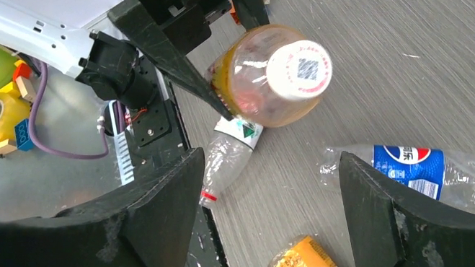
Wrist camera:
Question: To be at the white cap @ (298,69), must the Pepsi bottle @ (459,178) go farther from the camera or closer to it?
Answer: closer

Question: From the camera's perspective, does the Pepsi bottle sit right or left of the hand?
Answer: right

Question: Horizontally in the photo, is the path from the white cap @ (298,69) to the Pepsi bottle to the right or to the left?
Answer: right

